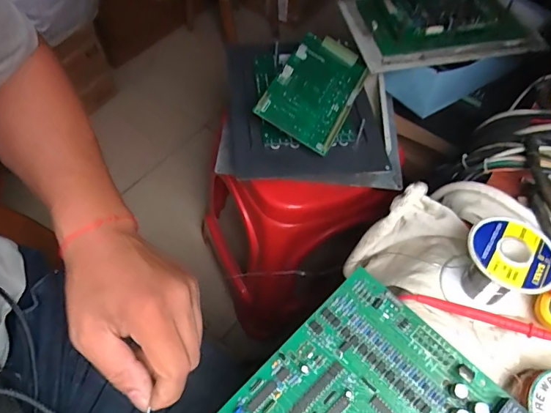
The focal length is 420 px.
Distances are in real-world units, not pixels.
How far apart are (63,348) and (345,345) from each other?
0.295m

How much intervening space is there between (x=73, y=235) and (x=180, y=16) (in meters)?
1.343

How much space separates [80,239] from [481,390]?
0.983 feet

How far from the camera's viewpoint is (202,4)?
140.5 centimetres

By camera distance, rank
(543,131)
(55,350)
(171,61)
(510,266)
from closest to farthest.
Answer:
(510,266) < (55,350) < (543,131) < (171,61)

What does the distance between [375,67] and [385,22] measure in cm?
10.9

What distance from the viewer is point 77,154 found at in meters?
0.336

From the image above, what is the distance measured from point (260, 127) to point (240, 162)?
0.213 feet

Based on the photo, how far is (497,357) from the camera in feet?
1.070

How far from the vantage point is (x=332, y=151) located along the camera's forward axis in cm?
62.8

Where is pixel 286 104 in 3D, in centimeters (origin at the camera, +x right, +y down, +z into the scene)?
(1.6, -14.5, 58.8)

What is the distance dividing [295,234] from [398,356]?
42.8 cm

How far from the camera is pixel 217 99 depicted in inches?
55.37

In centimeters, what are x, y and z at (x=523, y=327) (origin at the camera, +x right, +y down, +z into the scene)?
(19.3, 9.4, 32.6)

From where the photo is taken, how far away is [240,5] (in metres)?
1.522

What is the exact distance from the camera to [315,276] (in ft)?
2.709

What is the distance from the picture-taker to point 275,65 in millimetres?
702

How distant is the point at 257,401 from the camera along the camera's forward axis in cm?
30.1

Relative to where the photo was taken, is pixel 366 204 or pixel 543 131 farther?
pixel 366 204

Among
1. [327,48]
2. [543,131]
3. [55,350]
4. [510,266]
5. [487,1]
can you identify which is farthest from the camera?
[487,1]

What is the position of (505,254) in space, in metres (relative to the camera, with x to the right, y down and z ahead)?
(0.173, 0.036, 0.314)

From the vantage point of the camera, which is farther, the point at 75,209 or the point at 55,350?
the point at 55,350
